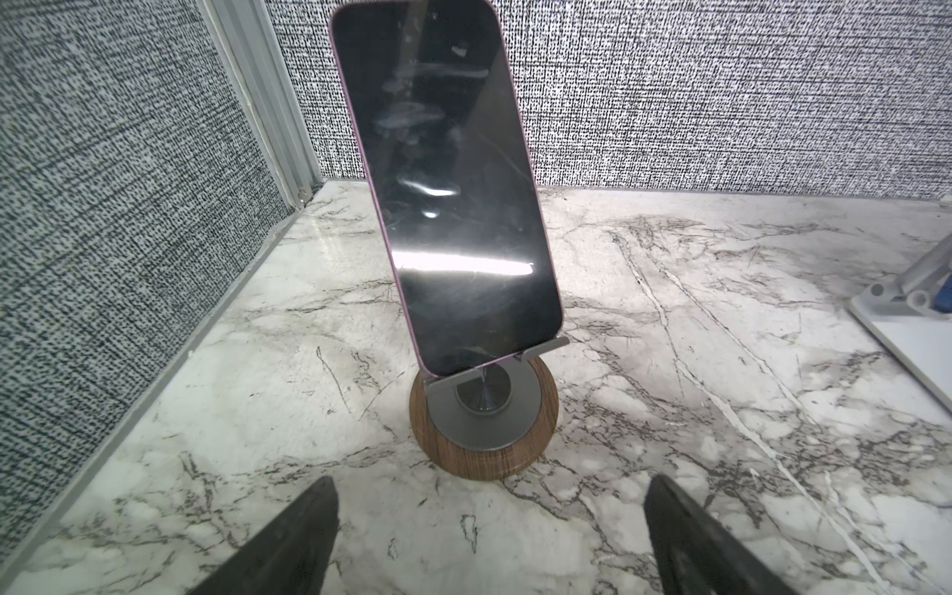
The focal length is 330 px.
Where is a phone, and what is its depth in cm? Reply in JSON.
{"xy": [421, 54], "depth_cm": 13.8}
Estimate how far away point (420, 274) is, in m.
0.141
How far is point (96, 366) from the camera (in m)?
0.243
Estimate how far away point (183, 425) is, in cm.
20.3
